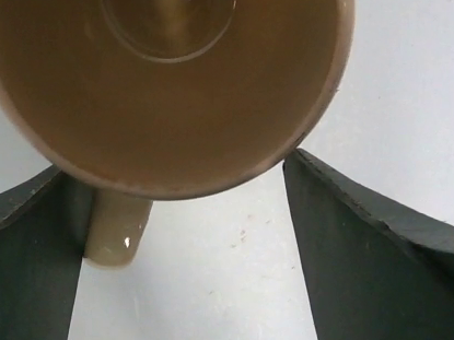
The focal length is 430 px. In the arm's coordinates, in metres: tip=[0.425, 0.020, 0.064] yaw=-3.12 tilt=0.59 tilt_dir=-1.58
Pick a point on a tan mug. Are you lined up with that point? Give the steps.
Tan mug: at (146, 107)
Where the gripper would land: (188, 116)
Error right in the picture ≈ -0.014 m
Error up in the picture ≈ 0.019 m
Picture right, in the arm's axes = (cos(yaw), sin(yaw)) = (cos(-3.12), sin(-3.12)) = (-1.000, -0.022)
Picture up, in the arm's axes = (-sin(yaw), cos(yaw)) = (0.022, -1.000)
Move = error right × picture right + error up × picture up = -0.014 × (-1.000, -0.022) + 0.019 × (0.022, -1.000) = (0.014, -0.019) m
New position = tip + move = (0.425, 0.020) + (0.014, -0.019) = (0.439, 0.001) m
Distance to move = √(0.014² + (-0.019)²) = 0.024 m
Lined up (within 0.02 m)? 0.024 ≥ 0.02, so no
